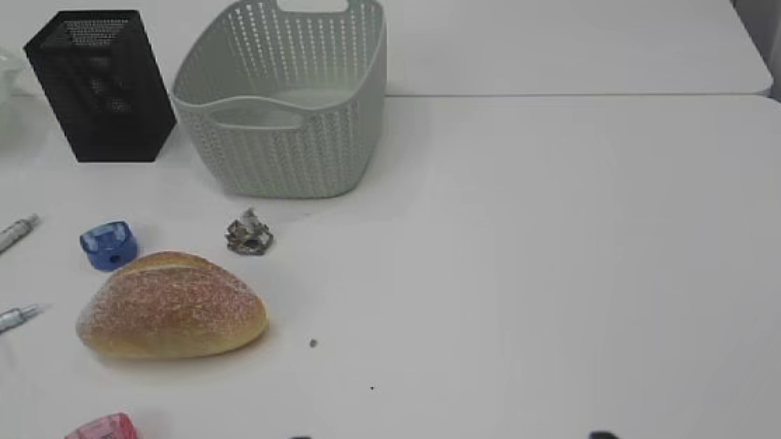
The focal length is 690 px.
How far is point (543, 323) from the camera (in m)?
0.481
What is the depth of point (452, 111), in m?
0.679
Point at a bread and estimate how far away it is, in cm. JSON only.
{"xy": [173, 305], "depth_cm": 42.1}
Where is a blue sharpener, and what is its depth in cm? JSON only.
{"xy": [110, 244], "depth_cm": 52.2}
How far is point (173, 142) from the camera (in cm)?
65.1
